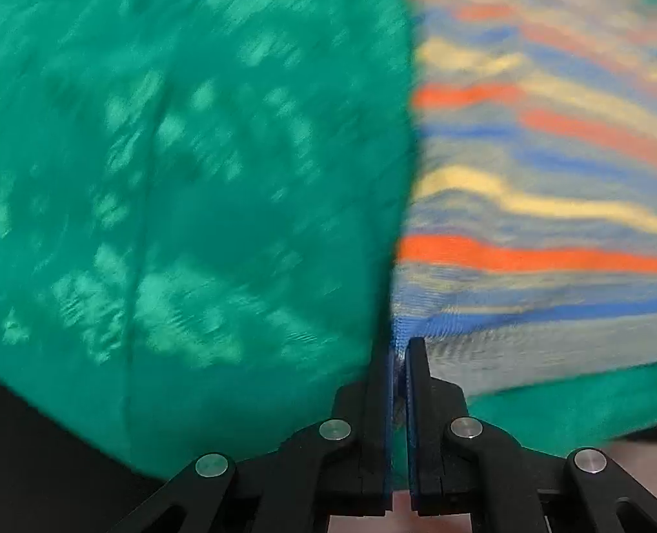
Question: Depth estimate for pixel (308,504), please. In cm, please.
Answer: About 5.9 centimeters.

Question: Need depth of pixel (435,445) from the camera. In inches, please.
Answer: It's roughly 2.9 inches from the lens.

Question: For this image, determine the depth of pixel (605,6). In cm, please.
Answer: It's roughly 24.7 centimeters from the lens.

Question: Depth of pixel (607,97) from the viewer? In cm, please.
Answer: Roughly 18.6 centimeters from the viewpoint.

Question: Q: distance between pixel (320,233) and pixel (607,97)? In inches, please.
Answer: It comes to 7.9 inches.

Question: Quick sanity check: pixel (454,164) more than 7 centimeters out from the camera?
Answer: yep

